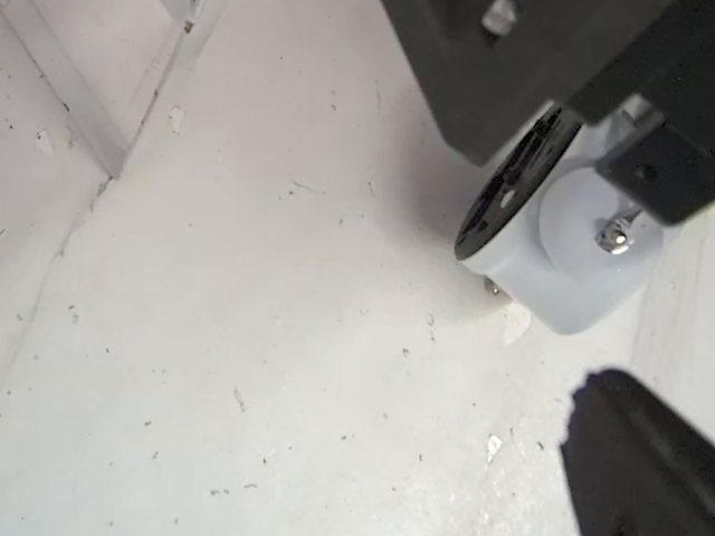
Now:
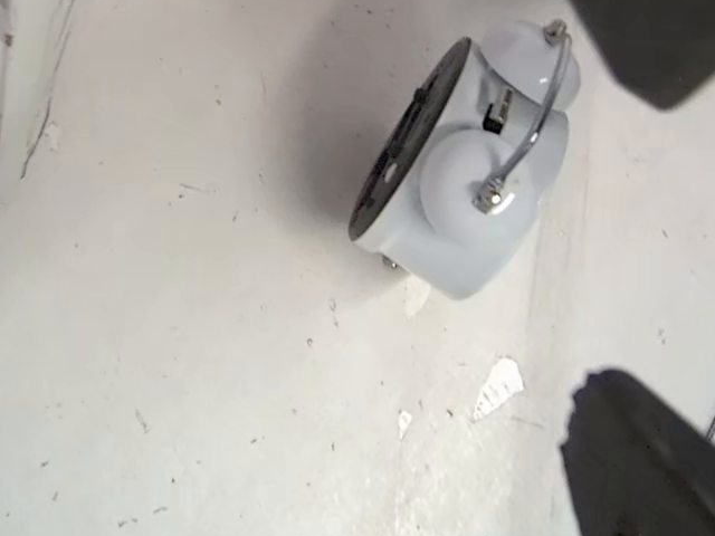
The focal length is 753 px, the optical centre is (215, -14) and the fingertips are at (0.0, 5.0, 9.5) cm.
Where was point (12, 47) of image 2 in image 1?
[190, 33]
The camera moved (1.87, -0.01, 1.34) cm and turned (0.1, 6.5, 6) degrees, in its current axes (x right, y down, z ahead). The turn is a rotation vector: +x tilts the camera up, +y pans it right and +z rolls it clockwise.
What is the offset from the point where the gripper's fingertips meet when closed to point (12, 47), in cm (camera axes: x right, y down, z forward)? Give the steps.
Match in image 1: (190, 33)
Lens distortion: small
Corrected for the turn = (190, 33) rotated by (-0.1, -6.5, -6) degrees = (109, 42)
Disparity in x = 109 - 12 = 97 px
Pixels from centre = 109 - 215 = -106 px
Depth = (focal length × move right - pixels from centre × move ahead) / disparity = (753 × 1.87 - (-106) × 1.34) / 97 = (1408.11 - (-142.04)) / 97 = 1550.15 / 97 = 16.0 cm
Right of the camera = (x - centre x) × depth / focal length = (12 - 215) × 16.0 / 753 = -4.3 cm
Down from the camera = (y - centre y) × depth / focal length = (47 - (-14)) × 16.0 / 753 = 1.3 cm
From the fingertips = (right, down, depth) - fingertips = (-4.3, 1.3, 16.0) - (0.0, 5.0, 9.5) = (-4.3, -3.7, 6.5) cm
Between the fingers? no
